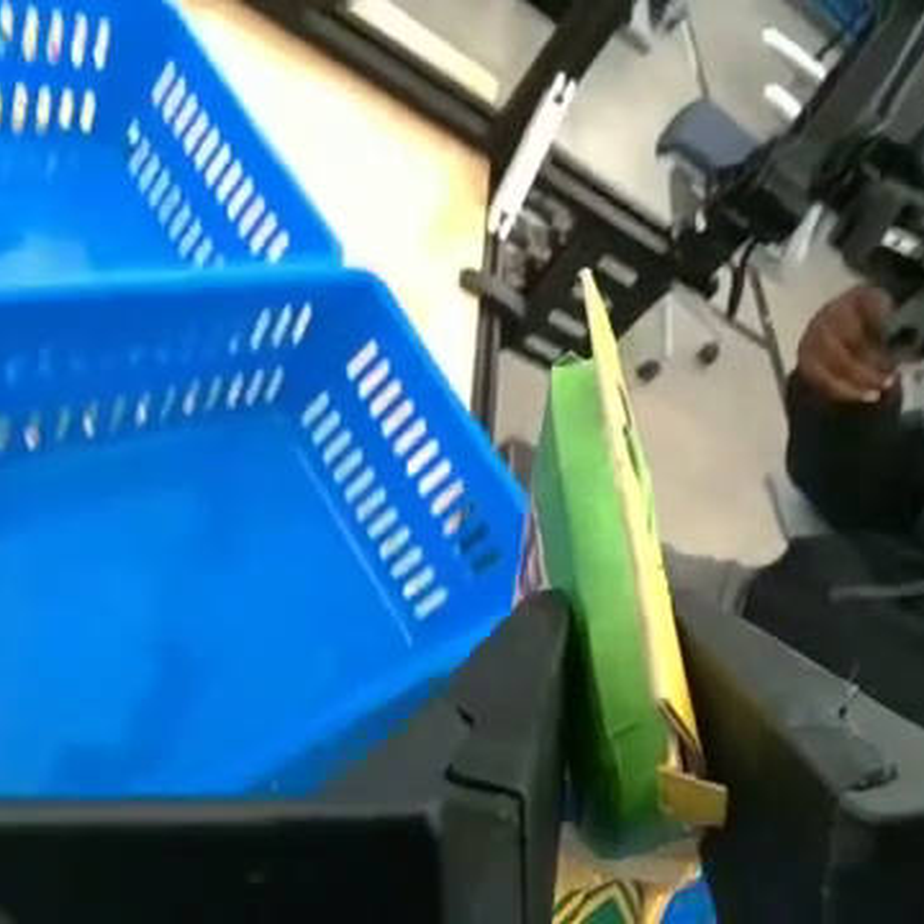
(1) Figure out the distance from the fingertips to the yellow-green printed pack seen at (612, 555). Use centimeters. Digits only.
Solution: 1.6
